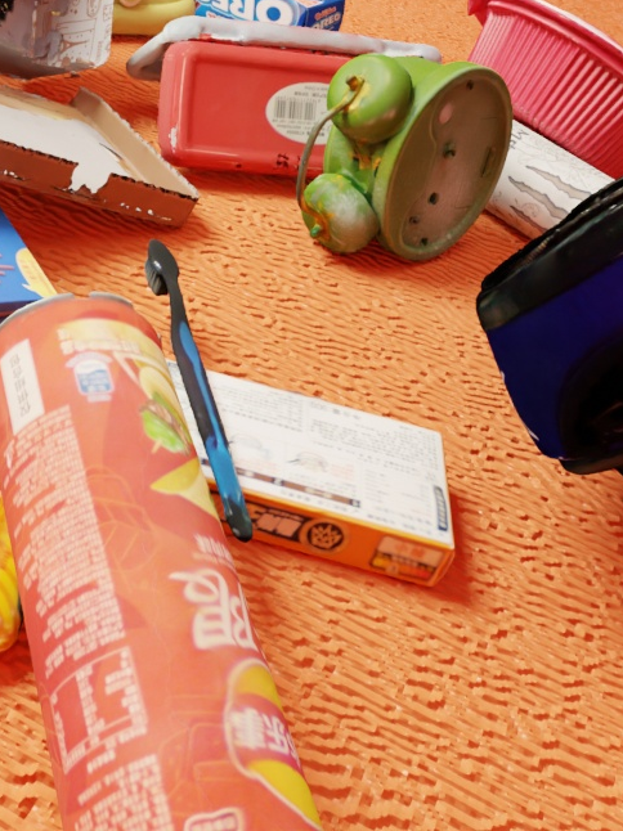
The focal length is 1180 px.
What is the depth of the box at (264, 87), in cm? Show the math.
Endpoints: (158, 33), (441, 59)
Actual span ≈ 18.3 cm
Apparent span = √((441 − 158)² + (59 − 33)²) = 284 px
Depth = focal length × actual span ÷ apparent span = 1180 × 18.3 ÷ 284 = 76.0 cm
